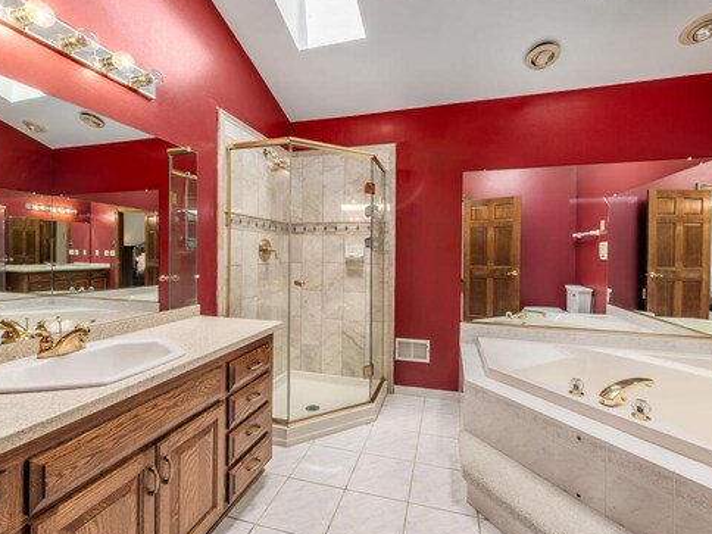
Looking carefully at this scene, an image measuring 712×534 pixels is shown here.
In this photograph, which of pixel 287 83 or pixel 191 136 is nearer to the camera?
pixel 191 136

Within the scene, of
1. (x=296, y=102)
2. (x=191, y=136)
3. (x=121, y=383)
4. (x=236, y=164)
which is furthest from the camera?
(x=296, y=102)

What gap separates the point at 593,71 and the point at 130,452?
3.28 m

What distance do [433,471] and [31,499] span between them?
1.79 metres

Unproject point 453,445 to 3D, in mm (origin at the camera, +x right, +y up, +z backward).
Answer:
(629, -1140, -2278)

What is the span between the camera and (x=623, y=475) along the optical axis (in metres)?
1.29

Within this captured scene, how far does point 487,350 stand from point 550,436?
80 centimetres

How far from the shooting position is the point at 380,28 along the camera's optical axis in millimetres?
2257

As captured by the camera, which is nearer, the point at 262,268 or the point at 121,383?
the point at 121,383

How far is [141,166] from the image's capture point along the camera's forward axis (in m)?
1.81

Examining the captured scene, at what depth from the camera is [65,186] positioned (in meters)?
1.53

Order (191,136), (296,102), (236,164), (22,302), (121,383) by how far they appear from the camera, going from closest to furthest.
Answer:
(121,383), (22,302), (191,136), (236,164), (296,102)

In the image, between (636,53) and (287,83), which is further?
(287,83)

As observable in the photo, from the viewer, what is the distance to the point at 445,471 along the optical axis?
2.02 m

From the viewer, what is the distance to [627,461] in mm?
1269

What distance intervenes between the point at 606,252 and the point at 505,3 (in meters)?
1.80

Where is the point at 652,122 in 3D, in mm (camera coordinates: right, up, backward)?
(2073, 1013, -2403)

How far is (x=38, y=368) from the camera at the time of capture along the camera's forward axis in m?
1.22

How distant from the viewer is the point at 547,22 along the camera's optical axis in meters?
2.08

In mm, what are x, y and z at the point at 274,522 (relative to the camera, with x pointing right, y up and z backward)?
(-375, -1170, -1634)

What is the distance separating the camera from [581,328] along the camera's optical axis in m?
2.47

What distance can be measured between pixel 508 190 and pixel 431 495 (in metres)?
2.10

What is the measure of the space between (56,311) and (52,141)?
0.72 metres
